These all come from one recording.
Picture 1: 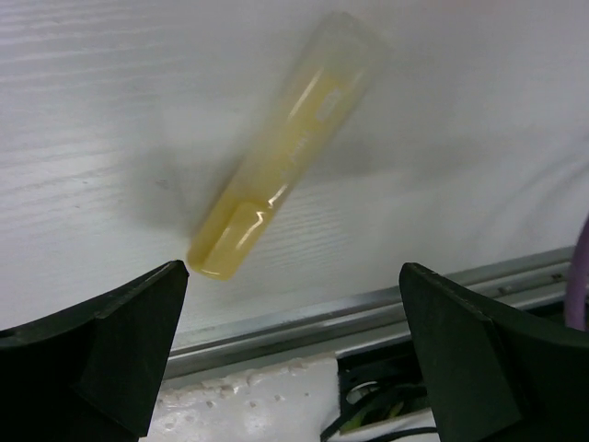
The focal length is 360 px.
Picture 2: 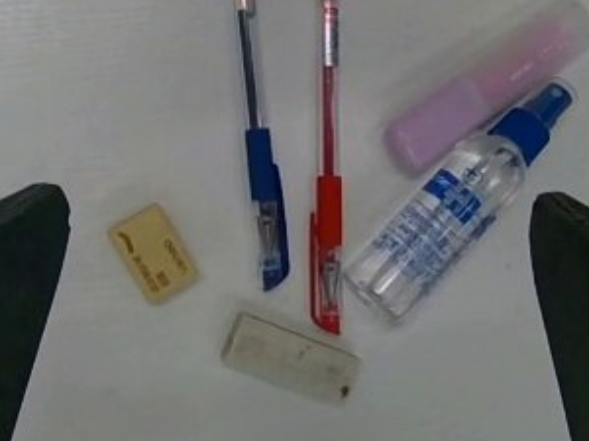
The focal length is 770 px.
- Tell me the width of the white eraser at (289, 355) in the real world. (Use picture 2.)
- It's about 2.1 cm across.
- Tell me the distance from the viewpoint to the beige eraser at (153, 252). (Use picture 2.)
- Roughly 28.9 cm.
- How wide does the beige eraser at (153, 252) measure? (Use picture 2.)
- I'd estimate 2.2 cm.
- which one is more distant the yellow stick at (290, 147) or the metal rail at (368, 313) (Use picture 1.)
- The farther one is the metal rail.
